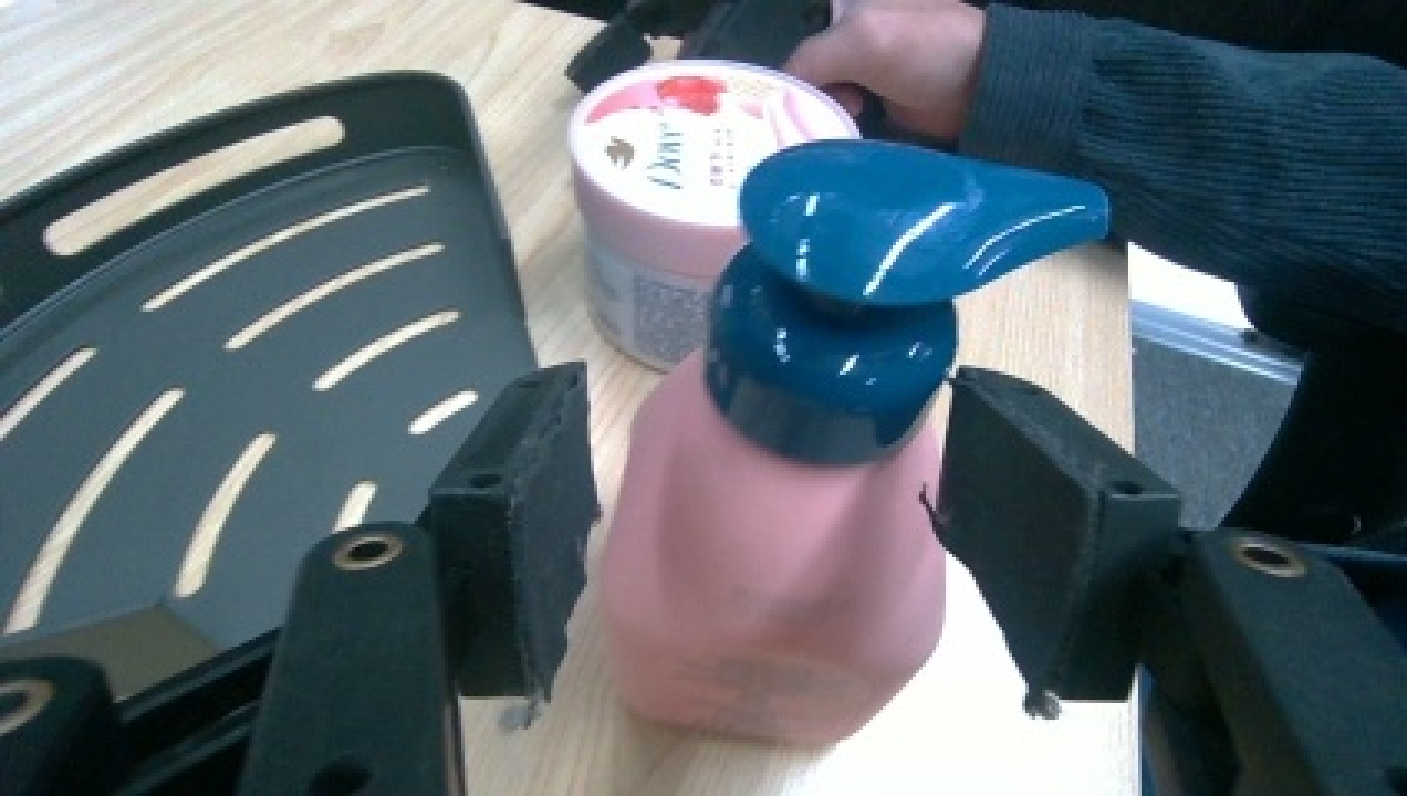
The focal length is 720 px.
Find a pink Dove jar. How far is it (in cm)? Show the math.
Location: (681, 124)
Endpoints: (589, 290), (756, 68)
Apparent span = √((756 - 589)² + (290 - 68)²) = 278 px
Real span ≈ 10.1 cm
Depth = focal length · real span / apparent span = 720 · 10.1 / 278 = 26.2 cm
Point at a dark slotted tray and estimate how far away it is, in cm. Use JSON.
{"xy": [184, 446], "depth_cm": 23.0}
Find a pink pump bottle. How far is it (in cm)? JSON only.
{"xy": [774, 555], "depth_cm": 12.2}
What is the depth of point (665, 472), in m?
0.126
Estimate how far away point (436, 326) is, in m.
0.267
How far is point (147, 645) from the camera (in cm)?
17.4
